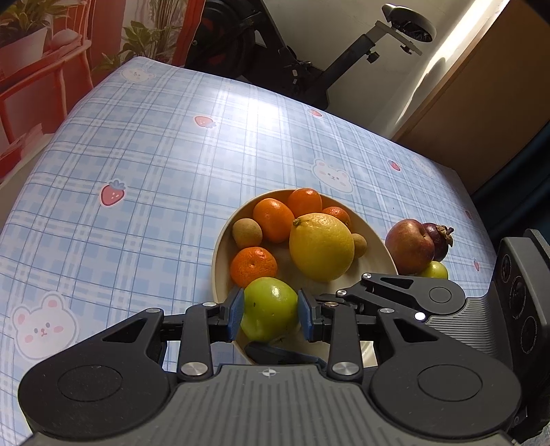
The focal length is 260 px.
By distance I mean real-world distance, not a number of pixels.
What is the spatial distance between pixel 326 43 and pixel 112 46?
104.4cm

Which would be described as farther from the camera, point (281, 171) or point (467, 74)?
point (467, 74)

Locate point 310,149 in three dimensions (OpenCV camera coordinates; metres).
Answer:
(0.053, -0.125, 0.364)

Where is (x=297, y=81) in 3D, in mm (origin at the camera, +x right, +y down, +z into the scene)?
(95, -603, 893)

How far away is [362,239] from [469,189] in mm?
684

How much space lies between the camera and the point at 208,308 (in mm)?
98

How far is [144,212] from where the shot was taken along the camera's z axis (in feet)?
0.71

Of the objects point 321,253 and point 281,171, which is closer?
point 321,253

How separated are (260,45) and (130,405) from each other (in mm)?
1185

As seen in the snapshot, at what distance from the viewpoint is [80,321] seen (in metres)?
0.15

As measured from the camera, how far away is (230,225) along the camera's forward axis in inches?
8.45

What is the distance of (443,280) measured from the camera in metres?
0.16

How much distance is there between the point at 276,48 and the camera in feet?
2.77

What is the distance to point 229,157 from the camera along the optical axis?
29.3 centimetres

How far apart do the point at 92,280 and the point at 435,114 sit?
0.79 m

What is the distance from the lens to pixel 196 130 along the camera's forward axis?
29.7 centimetres

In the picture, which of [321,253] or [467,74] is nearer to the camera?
[321,253]

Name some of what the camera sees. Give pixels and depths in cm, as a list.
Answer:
- bowl [219,260]: 19.9 cm
- green apple [270,308]: 14.2 cm
